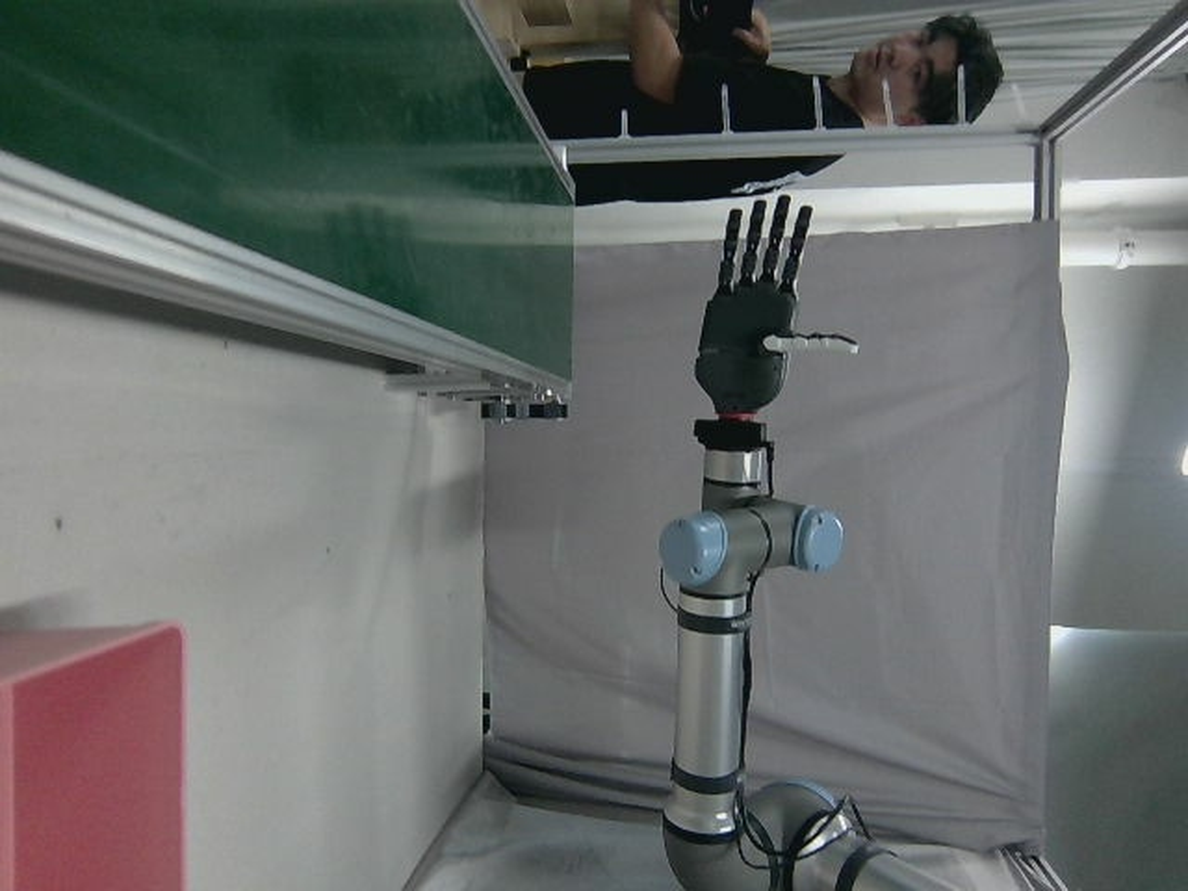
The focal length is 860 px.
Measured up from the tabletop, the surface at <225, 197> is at 0.203 metres.
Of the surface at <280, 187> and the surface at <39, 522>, the surface at <39, 522> is lower.
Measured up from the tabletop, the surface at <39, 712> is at 0.048 metres.
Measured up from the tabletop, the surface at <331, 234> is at 0.201 metres.
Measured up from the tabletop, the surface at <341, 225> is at 0.201 metres.
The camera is 0.392 metres above the tabletop.
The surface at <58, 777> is 0.054 metres above the tabletop.
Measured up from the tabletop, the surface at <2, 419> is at 0.000 metres.
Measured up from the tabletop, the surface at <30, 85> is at 0.204 metres.
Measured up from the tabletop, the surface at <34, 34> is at 0.204 metres.
